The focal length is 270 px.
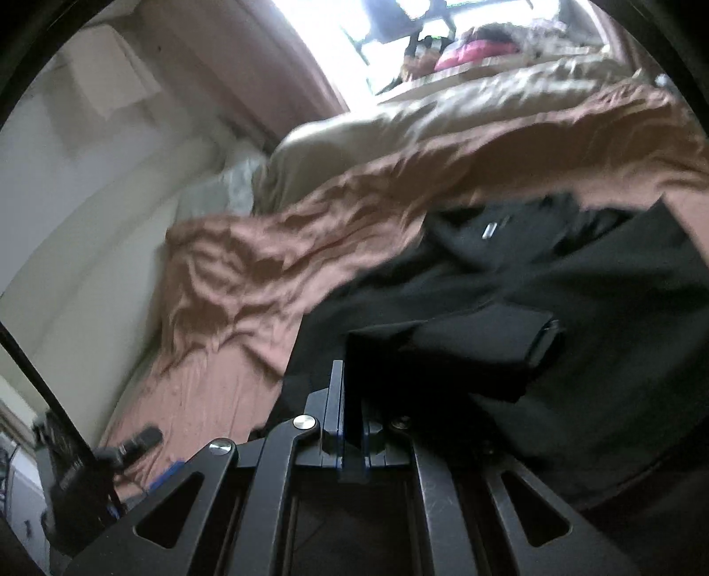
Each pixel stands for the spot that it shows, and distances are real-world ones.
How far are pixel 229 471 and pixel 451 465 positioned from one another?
0.06 m

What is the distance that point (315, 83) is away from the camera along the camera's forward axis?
3.233 ft

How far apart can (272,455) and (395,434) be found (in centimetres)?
3.5

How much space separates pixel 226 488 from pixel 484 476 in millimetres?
65

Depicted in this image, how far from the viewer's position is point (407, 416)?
8.2 cm

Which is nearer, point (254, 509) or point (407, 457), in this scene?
point (254, 509)

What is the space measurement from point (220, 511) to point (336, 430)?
0.04m

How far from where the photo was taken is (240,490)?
0.06 m

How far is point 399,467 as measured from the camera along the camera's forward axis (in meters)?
0.07

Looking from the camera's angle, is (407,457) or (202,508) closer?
(202,508)

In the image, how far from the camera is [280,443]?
6.7 centimetres

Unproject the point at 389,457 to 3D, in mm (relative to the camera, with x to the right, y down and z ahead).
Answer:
(10, 42, 69)

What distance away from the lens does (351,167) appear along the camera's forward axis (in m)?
0.78

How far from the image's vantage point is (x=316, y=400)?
0.09m

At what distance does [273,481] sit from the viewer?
5.4 cm

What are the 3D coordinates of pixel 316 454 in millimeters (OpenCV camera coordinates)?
(-10, 42, 69)
